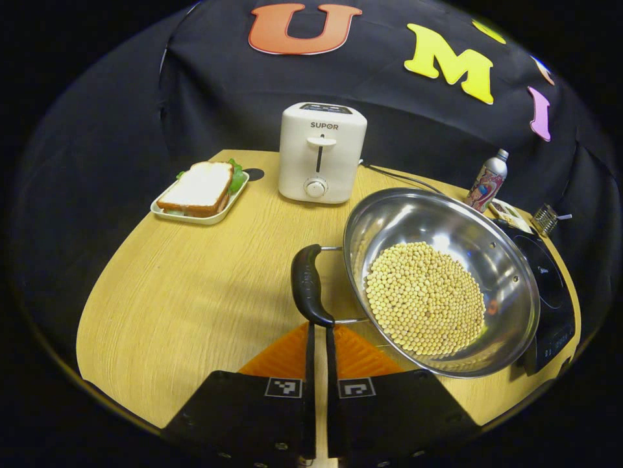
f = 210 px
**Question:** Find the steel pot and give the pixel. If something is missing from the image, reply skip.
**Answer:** (498, 260)

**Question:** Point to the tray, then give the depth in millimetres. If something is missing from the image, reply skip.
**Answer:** (210, 220), 257 mm

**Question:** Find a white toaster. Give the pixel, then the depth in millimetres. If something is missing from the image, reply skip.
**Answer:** (320, 153), 256 mm

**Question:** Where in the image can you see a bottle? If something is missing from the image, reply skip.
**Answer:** (487, 182)

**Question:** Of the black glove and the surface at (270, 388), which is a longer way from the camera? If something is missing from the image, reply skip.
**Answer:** skip

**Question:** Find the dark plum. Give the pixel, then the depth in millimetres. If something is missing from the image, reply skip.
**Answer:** skip

